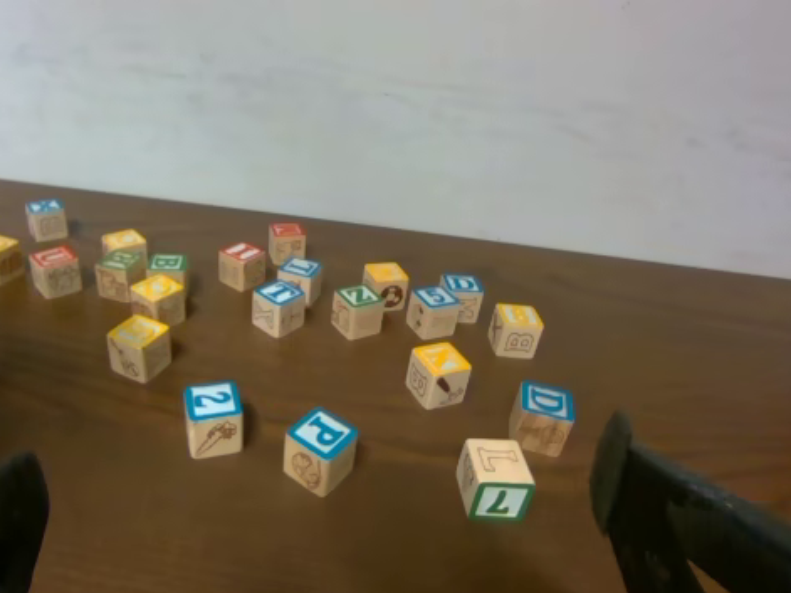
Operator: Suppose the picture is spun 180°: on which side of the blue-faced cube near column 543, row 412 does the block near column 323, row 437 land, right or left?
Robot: right
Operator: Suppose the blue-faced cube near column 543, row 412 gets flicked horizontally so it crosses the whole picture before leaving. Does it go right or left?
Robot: left
